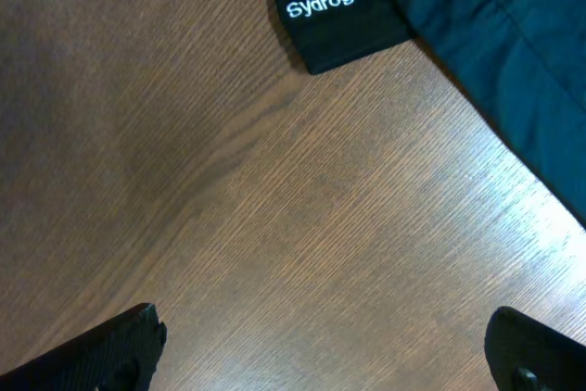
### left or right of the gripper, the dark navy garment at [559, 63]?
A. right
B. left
A.

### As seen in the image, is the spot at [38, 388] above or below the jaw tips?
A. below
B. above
A.

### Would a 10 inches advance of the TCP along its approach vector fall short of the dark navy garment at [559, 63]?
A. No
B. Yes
A.

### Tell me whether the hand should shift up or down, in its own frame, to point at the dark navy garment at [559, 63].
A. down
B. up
B.

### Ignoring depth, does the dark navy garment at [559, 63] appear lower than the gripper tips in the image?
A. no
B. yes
A.

